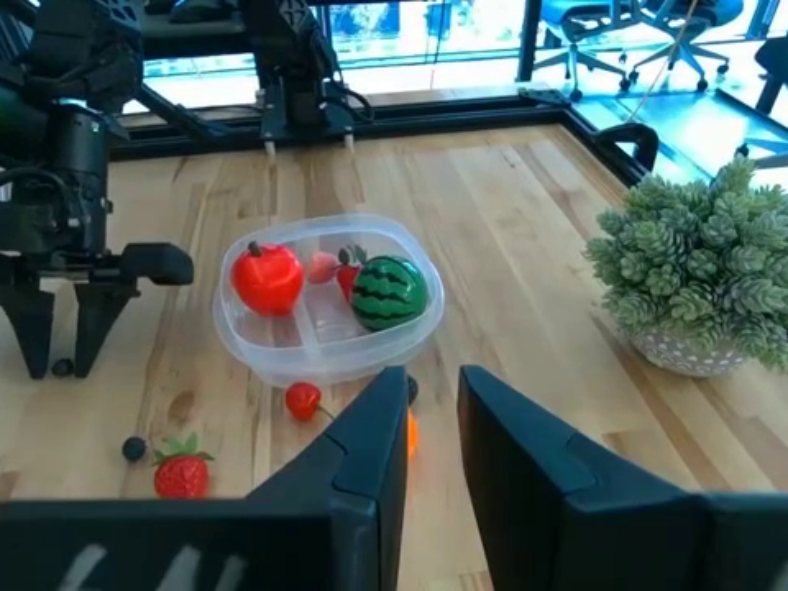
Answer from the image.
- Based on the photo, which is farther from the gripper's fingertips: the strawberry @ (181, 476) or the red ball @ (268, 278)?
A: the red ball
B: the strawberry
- A
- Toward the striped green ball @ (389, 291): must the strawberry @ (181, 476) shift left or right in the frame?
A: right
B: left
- A
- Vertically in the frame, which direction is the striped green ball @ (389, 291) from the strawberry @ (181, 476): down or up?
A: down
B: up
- B
